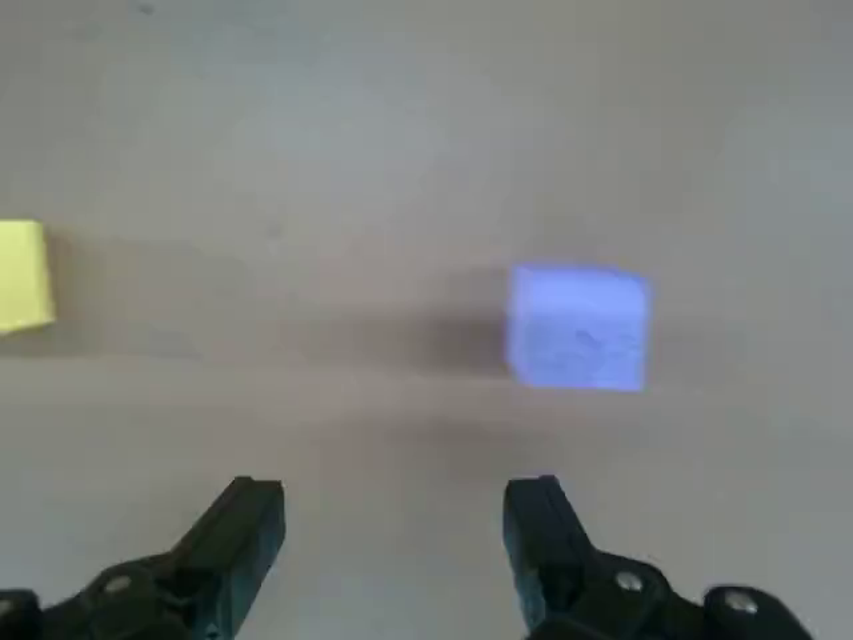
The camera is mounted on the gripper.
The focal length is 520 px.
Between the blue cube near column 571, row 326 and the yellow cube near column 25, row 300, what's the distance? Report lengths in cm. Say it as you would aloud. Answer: thirty centimetres
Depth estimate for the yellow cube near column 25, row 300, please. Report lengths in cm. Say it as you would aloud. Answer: twenty-nine centimetres
